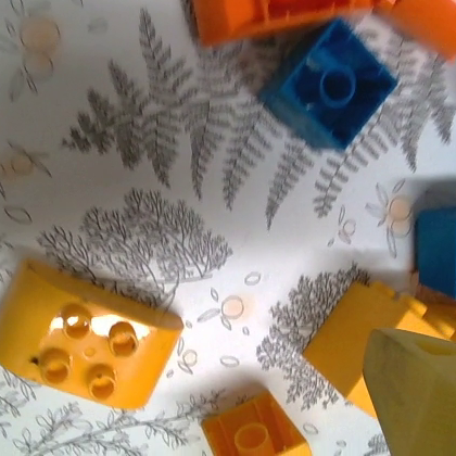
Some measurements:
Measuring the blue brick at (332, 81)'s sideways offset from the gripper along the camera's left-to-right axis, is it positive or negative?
positive
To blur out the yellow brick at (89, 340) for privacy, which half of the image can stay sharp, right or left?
right
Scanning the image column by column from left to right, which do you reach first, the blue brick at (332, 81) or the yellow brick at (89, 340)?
the yellow brick
